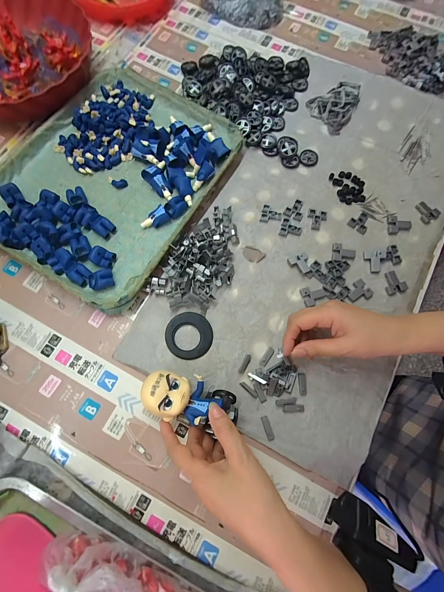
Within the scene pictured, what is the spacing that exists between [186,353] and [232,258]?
0.143 meters

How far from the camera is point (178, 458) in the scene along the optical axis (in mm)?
231

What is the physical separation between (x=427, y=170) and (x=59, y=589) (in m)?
0.647

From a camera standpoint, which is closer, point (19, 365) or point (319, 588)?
point (319, 588)

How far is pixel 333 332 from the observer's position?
0.902 ft

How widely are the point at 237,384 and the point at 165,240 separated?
8.37 inches

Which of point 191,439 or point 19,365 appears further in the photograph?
point 19,365

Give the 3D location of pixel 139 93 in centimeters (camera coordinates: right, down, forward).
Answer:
(-13.3, -31.9, 41.8)

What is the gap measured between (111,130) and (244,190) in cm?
21.6

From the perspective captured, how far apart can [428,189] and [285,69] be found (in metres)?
0.300

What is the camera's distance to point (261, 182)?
0.398 meters

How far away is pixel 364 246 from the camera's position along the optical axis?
0.376 m

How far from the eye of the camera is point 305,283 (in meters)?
0.356

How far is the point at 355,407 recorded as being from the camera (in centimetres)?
31.0

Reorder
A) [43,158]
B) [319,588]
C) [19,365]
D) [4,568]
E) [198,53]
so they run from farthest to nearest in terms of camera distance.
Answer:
[198,53] > [43,158] > [19,365] > [4,568] > [319,588]

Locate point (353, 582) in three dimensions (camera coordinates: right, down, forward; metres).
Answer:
(0.099, 0.216, 0.186)

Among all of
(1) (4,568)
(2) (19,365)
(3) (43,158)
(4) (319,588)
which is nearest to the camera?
(4) (319,588)

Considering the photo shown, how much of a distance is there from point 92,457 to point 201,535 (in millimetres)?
146

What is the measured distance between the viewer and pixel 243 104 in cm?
41.4

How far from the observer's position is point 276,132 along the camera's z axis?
421 millimetres

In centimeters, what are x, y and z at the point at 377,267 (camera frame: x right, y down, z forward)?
(21.0, -3.7, 36.3)

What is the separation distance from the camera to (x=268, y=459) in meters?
0.290

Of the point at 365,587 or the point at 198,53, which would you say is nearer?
the point at 365,587
